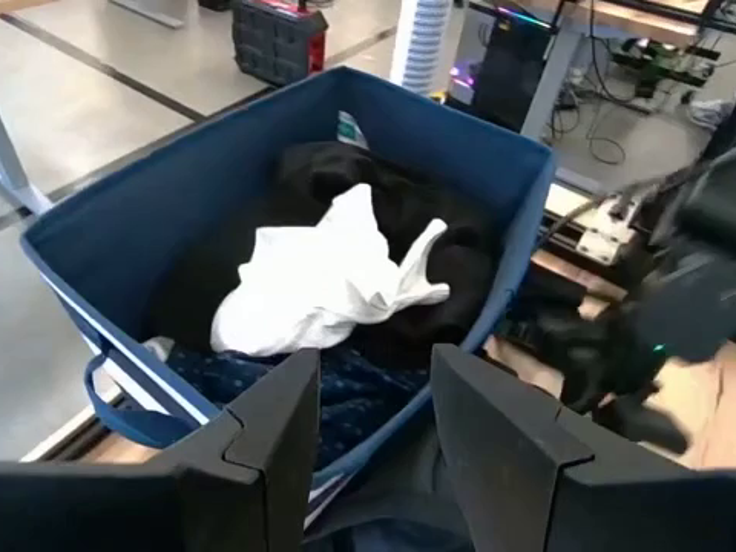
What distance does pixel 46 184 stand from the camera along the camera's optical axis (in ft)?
6.353

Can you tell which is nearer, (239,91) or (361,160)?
(361,160)

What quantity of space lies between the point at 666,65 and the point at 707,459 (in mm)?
3020

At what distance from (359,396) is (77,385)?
1303mm

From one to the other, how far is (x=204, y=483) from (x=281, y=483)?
0.029 metres

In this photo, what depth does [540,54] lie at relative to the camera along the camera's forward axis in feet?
7.227

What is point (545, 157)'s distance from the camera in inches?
17.61

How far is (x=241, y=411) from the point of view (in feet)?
0.235

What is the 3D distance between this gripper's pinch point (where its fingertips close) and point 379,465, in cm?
26.1

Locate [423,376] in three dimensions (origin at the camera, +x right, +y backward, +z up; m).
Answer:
(0.041, -0.374, -0.075)

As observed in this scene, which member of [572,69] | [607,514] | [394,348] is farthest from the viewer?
[572,69]

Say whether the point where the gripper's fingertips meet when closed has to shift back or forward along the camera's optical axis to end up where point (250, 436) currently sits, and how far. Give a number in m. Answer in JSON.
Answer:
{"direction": "back", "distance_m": 0.046}

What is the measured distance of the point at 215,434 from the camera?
0.065 meters

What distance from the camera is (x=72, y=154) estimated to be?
210.8 cm

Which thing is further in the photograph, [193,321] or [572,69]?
[572,69]

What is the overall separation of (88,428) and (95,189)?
26.3 cm

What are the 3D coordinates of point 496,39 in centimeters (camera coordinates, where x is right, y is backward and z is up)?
(58.0, -232.6, 108.4)

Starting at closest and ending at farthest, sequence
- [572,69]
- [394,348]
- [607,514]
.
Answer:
1. [607,514]
2. [394,348]
3. [572,69]

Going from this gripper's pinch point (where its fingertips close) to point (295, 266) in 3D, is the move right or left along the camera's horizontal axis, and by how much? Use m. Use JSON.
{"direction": "left", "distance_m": 0.063}

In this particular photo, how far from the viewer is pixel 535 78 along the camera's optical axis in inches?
89.54

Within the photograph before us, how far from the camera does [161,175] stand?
1.337 ft

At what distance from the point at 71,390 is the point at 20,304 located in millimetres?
418

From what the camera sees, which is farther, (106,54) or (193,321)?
(106,54)

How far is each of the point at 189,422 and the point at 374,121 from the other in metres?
0.366

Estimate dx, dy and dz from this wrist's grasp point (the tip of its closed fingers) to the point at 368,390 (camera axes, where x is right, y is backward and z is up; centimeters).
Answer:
(-0.1, -24.7, -6.2)

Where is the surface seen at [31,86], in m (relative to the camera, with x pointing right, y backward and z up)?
(-1.781, -2.469, 1.005)

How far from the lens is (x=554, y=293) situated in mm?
643
